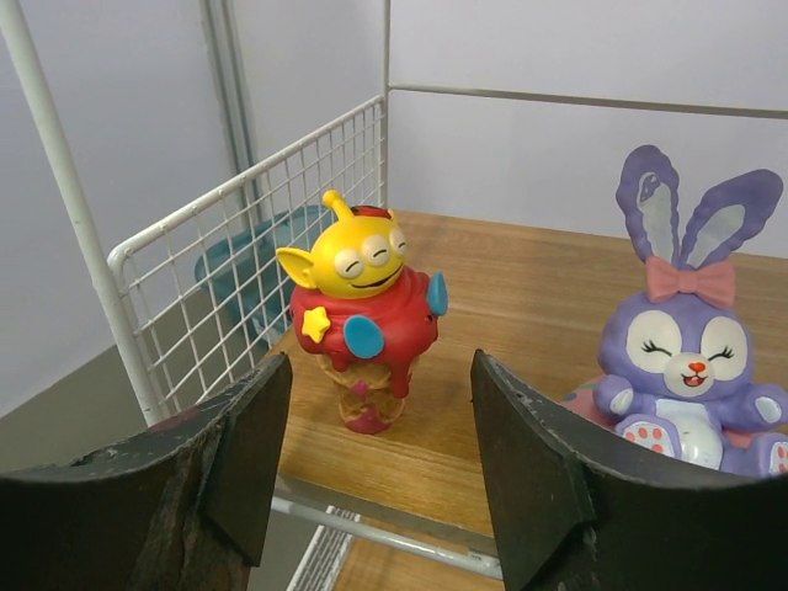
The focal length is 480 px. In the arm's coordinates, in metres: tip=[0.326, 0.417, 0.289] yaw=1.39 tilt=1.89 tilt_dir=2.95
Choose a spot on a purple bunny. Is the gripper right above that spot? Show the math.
Purple bunny: pixel (688, 345)
Going straight down, the gripper lands at: (381, 364)
Error right in the picture ≈ 0.077 m
Error up in the picture ≈ -0.021 m, ignoring height (the point only appears above the landing spot because of the viewpoint)
Picture right, in the arm's axes = (cos(yaw), sin(yaw)) = (cos(1.39), sin(1.39)) = (0.180, 0.984)
Picture up, in the arm's axes = (-sin(yaw), cos(yaw)) = (-0.984, 0.180)
Move = error right × picture right + error up × picture up = 0.077 × (0.180, 0.984) + (-0.021) × (-0.984, 0.180) = (0.035, 0.072) m
New position = tip + move = (0.326, 0.417) + (0.035, 0.072) = (0.361, 0.489) m
Distance to move = √(0.035² + 0.072²) = 0.080 m
Lined up (within 0.02 m)? 0.080 ≥ 0.02, so no
